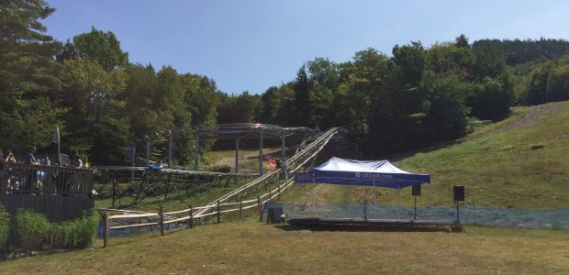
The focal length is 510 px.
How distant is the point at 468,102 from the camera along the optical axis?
249ft

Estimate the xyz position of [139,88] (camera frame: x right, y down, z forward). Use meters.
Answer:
(-16.00, -5.40, 56.12)

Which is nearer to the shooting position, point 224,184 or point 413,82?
point 224,184

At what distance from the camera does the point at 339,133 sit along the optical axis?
207ft

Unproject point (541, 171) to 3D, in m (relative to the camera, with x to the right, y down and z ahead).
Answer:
(18.32, 2.46, 36.44)

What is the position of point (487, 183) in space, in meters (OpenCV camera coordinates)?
(14.18, 3.23, 35.59)

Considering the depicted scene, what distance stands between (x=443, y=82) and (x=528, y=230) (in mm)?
42845

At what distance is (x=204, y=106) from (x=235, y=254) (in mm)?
63481

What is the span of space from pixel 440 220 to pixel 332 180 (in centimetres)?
599

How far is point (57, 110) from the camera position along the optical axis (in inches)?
1747

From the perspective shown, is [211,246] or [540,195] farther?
[540,195]

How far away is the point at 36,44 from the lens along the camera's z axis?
1551 inches

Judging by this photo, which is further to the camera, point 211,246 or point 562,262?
point 211,246

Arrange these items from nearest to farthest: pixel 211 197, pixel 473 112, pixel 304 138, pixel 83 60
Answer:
pixel 211 197, pixel 83 60, pixel 304 138, pixel 473 112

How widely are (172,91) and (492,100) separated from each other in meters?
46.5

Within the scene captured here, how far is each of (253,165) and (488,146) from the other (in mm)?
27508

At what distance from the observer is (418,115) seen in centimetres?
5850

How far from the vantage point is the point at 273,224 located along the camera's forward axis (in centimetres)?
2272

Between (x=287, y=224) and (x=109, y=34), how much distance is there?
49674mm

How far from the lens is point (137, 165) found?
52719 millimetres

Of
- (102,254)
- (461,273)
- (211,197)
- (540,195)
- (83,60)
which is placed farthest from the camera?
(83,60)

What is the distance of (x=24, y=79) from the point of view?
3950cm

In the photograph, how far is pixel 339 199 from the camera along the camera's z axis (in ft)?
113
